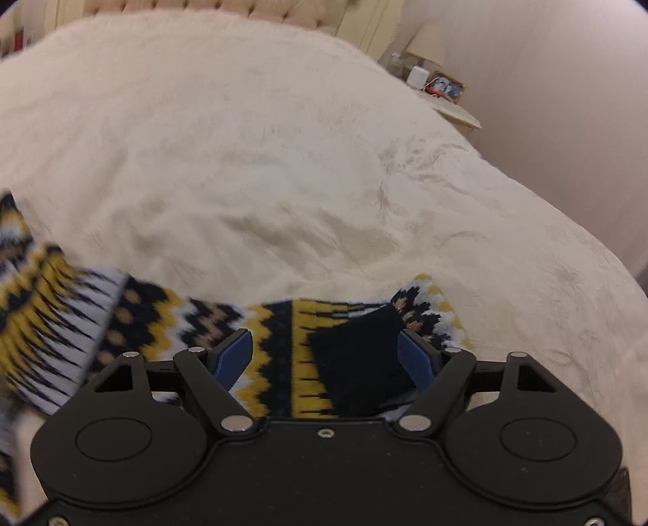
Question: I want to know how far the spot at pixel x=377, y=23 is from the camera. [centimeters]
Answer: ~103.1 centimeters

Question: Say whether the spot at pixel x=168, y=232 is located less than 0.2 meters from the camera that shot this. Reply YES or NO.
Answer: NO

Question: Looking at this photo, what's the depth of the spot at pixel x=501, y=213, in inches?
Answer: ~13.8 inches

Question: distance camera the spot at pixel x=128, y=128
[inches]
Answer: ~13.6 inches

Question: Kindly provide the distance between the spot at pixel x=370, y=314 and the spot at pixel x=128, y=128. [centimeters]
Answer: ~43.9 centimeters

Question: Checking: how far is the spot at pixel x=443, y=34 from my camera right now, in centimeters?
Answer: ~108.8 centimeters

